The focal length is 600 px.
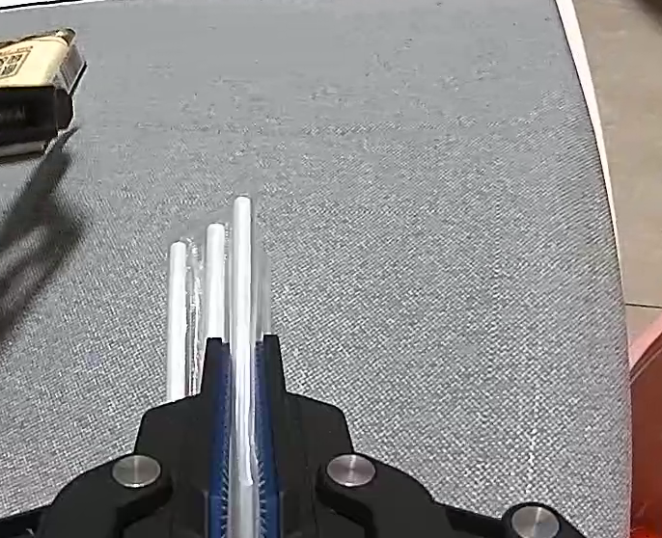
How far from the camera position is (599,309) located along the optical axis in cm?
16.0

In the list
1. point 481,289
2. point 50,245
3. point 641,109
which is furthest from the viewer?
point 641,109

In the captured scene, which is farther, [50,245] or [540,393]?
[50,245]

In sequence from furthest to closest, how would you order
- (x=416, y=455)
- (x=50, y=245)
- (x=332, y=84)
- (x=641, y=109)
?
(x=641, y=109), (x=332, y=84), (x=50, y=245), (x=416, y=455)

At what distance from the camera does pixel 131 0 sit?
0.32 meters

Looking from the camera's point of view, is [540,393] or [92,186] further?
[92,186]

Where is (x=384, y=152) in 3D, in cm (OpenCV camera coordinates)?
(2.0, -4.2, 21.3)

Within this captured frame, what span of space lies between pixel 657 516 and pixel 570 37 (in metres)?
0.31

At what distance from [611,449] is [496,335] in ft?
0.15

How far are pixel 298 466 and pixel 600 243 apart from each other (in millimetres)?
135

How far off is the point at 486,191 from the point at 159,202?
4.63 inches

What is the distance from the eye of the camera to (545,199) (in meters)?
0.19

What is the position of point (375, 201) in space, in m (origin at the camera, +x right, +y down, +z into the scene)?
(0.015, -0.023, 0.200)

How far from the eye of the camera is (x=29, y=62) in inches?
9.59

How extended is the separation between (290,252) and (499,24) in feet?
0.51

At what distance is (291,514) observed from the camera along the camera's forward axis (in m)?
0.07

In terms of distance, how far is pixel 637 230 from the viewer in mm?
588

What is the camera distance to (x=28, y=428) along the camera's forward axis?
0.524ft

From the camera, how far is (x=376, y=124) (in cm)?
22.4

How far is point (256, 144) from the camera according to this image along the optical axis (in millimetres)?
226

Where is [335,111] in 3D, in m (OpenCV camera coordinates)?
(0.003, -0.063, 0.233)

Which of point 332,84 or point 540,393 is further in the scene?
point 332,84
